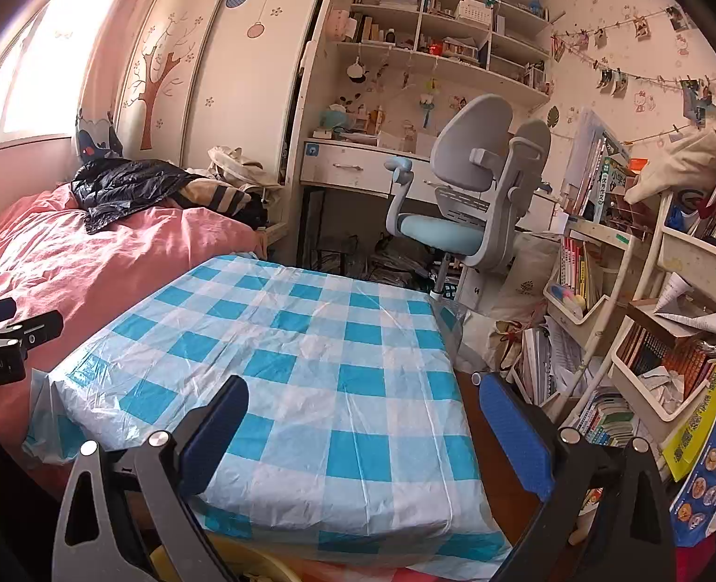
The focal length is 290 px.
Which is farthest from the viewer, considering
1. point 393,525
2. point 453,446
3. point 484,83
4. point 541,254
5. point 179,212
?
point 484,83

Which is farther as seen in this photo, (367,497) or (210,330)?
(210,330)

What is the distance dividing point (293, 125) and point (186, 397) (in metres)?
1.144

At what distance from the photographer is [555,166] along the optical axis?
1.139m

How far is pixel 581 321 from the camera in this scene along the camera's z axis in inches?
23.27

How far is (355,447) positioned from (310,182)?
1.205 metres

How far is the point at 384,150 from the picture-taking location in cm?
114.1

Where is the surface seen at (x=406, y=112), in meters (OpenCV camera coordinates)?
(0.285, -1.078, 1.474)

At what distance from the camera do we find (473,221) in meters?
0.796

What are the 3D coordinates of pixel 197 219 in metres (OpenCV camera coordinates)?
(-0.428, -0.193, 0.667)

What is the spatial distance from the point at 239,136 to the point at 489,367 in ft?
4.798

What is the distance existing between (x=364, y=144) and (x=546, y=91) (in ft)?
3.856

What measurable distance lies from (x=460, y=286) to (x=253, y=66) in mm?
1496

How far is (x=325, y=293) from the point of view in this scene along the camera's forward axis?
1.750ft

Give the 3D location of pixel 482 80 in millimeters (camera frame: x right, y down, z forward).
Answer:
(705, -1221, 1206)

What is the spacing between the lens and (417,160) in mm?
1148

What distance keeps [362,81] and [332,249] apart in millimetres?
1057

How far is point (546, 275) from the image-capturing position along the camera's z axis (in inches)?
32.73

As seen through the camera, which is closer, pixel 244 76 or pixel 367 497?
pixel 367 497

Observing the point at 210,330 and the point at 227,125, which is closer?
the point at 210,330

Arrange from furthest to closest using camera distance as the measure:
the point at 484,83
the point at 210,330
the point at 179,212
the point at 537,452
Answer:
the point at 484,83, the point at 179,212, the point at 210,330, the point at 537,452

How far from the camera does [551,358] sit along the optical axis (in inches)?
28.68

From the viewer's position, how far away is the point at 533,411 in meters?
0.077
